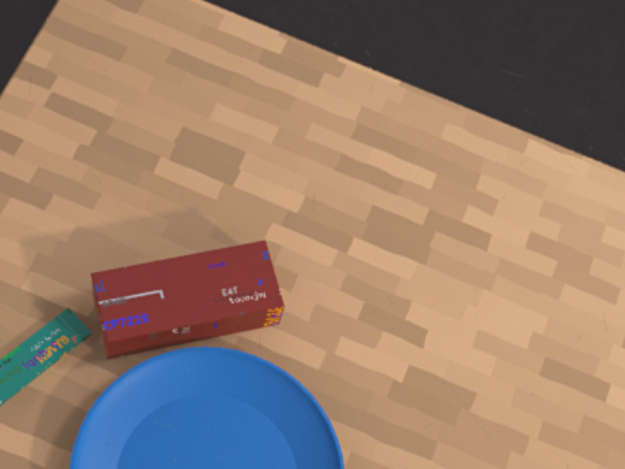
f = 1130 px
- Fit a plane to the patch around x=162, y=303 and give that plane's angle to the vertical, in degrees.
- 90 deg
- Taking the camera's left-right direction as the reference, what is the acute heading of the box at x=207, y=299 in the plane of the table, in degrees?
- 16 deg
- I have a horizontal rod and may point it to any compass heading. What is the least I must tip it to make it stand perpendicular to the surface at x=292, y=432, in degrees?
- 69 deg
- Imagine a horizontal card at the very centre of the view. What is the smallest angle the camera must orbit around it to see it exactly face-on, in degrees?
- 28 deg
